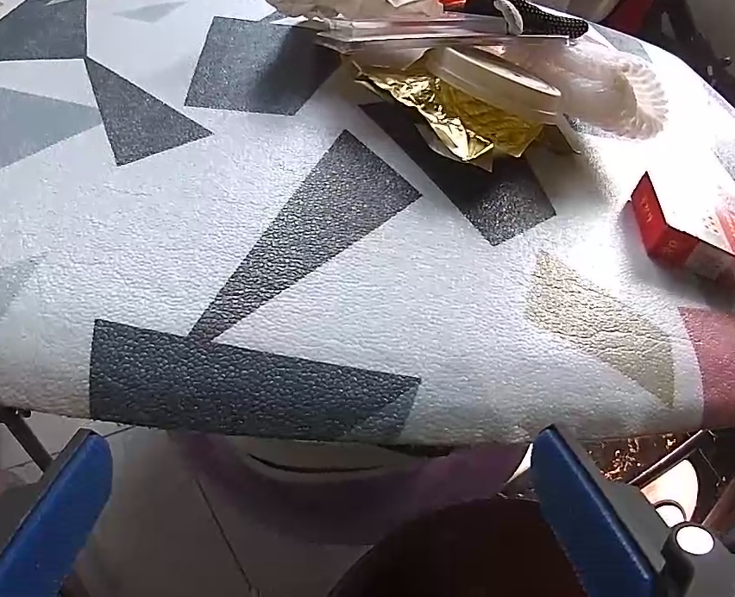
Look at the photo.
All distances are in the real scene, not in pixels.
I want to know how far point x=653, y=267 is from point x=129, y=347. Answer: 26.9 cm
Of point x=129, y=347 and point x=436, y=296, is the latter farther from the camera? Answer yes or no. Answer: yes
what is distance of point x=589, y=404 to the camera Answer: 20.7 cm
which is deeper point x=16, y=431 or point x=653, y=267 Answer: point x=16, y=431
